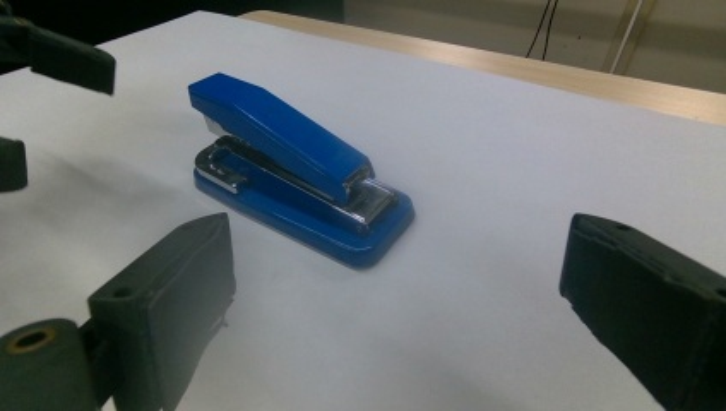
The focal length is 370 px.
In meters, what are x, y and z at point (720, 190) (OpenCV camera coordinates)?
(0.188, -0.007, 0.194)

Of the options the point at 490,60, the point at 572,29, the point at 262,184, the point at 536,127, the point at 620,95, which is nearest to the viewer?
the point at 262,184

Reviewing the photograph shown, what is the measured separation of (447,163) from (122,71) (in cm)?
35.2

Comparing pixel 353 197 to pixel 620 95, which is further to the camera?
pixel 620 95

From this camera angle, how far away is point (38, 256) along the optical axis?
0.636 ft

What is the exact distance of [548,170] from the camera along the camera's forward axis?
217mm

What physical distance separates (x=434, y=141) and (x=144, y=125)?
0.223 meters

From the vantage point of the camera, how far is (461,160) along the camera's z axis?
0.230 metres

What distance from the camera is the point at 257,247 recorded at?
18.8 centimetres

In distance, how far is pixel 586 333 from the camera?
0.469 ft

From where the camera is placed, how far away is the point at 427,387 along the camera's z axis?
133 mm

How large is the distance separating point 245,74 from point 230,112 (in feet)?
0.605

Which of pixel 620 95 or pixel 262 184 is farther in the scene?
pixel 620 95

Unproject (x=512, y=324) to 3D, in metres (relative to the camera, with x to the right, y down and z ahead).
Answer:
(0.060, 0.048, 0.148)

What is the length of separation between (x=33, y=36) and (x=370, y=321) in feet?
0.741

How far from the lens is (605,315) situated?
0.264 ft

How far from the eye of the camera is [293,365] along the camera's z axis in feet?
0.467

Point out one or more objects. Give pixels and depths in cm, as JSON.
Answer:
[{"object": "stapler", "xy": [295, 168], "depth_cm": 17.9}]
